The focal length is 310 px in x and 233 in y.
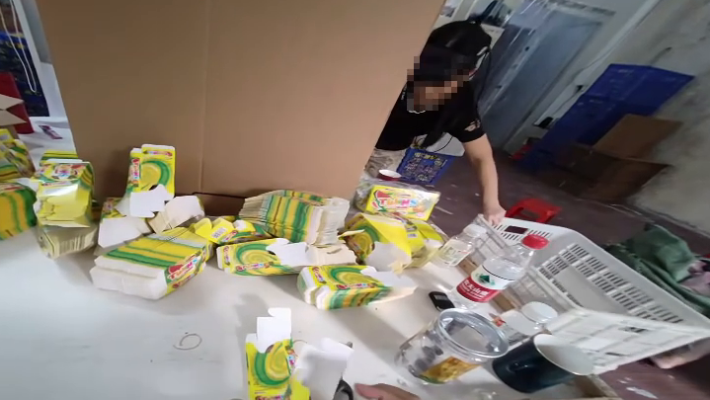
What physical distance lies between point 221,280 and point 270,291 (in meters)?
0.097

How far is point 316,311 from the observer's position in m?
0.516

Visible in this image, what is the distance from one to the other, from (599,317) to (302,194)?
0.894 m

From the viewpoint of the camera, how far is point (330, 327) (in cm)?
49.1

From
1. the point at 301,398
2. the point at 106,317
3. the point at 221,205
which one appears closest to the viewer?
the point at 301,398

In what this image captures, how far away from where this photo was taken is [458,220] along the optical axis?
9.611ft

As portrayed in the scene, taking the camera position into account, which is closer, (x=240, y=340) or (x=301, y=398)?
(x=301, y=398)

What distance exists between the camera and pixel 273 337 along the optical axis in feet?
1.348

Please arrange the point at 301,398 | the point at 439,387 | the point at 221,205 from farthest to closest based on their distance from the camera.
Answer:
the point at 221,205, the point at 439,387, the point at 301,398

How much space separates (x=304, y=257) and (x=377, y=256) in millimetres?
156

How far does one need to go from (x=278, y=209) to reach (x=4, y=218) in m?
0.508

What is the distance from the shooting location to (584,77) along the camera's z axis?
5.760 metres

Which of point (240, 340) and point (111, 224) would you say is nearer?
point (240, 340)

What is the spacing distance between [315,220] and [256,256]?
0.135 m

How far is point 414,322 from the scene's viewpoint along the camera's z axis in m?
0.572

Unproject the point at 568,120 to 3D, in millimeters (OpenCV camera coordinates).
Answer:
(2642, -1271, 5117)

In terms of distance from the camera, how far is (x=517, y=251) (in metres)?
0.603

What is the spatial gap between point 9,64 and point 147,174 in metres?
3.058

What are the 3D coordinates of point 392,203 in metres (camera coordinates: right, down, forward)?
(0.088, 0.018, 0.853)

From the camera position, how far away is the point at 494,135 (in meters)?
6.262

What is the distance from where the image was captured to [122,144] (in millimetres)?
567

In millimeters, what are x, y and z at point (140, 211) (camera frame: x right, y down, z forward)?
(-362, 20, 460)
